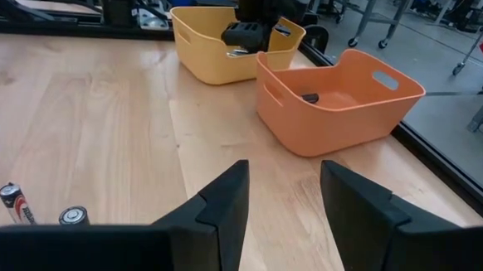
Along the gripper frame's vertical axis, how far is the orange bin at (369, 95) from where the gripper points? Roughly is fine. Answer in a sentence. The TCP, moving up or down in the gripper's own frame to center on the orange bin at (369, 95), needs to go 5 centimetres down.
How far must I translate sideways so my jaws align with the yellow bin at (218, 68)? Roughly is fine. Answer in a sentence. Relative to the jaws, the side-to-side position of the yellow bin at (218, 68) is 7 centimetres left.
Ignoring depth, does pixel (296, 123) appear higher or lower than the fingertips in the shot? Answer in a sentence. Pixel (296, 123) is higher in the shot.
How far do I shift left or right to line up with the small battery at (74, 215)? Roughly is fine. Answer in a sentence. To be in line with the small battery at (74, 215), the fingertips should slide 12 centimetres left.
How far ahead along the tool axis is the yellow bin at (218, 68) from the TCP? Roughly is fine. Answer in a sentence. Measured along the approach axis, the fingertips are short of the yellow bin at (218, 68) by 30 centimetres.
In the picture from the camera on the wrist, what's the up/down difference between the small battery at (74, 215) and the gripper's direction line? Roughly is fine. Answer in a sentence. Seen from the wrist camera, the small battery at (74, 215) sits off the gripper axis vertically, at 5 centimetres down.
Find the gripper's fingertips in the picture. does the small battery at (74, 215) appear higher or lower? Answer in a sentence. In the picture, the small battery at (74, 215) appears lower than the gripper's fingertips.
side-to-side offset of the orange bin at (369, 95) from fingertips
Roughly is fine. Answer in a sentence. I need to move sideways to line up with the orange bin at (369, 95), and the move is 16 centimetres right.
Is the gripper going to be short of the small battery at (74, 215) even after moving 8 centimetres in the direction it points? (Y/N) N
